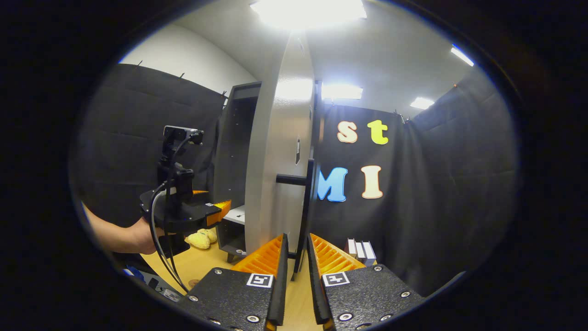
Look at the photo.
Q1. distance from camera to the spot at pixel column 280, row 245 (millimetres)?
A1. 114 millimeters

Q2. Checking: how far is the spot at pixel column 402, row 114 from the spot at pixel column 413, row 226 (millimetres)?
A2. 1150 millimeters

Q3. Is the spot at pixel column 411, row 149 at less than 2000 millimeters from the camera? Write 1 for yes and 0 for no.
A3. 1

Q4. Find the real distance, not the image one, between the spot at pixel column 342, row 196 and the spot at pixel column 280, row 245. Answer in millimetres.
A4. 811 millimeters

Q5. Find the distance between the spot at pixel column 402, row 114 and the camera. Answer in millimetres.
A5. 1053 millimeters

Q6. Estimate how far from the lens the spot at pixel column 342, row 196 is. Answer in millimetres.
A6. 857 millimeters

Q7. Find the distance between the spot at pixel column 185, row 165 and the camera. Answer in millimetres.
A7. 601 millimeters

